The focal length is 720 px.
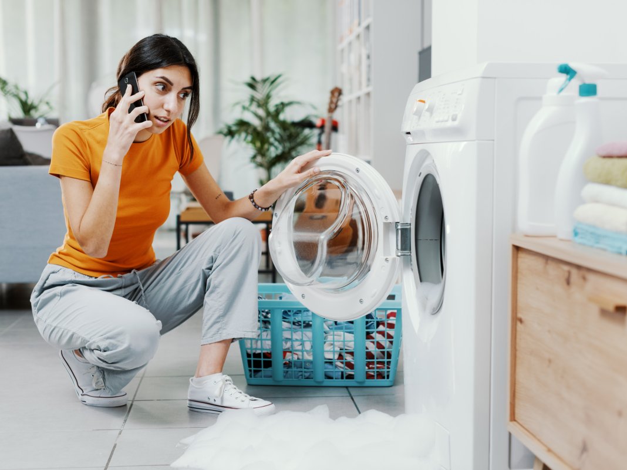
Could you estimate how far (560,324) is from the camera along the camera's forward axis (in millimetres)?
1058

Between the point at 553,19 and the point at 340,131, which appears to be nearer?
the point at 553,19

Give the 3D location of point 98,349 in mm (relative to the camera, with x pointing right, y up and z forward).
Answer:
(-519, -277, 1726)

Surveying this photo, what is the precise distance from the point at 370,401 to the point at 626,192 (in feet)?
3.50

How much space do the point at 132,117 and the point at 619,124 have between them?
41.4 inches

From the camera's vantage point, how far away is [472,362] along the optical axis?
1.27 m

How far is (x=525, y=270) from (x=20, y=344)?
1946mm

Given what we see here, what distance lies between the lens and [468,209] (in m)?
1.27

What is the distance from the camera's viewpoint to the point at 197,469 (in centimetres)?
144

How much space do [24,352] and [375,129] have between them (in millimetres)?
2316

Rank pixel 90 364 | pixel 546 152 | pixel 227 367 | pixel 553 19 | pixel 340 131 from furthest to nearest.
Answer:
pixel 340 131, pixel 227 367, pixel 90 364, pixel 553 19, pixel 546 152

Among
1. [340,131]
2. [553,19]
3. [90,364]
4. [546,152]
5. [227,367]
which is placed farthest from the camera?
[340,131]

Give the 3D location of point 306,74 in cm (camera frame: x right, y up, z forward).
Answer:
(-7, 151, 671)

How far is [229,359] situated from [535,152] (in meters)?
1.41

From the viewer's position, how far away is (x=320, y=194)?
72.4 inches

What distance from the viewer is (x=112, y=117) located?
66.3 inches

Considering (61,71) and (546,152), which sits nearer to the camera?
(546,152)

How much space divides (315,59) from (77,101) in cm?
225

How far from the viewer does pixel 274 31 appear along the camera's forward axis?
6.71 meters

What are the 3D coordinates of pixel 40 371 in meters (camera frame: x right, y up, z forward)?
(-0.84, -0.42, 2.19)

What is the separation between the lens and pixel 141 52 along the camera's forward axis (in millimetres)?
1729

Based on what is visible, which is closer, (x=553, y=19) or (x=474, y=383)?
(x=474, y=383)

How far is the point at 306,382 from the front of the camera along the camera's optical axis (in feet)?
6.63
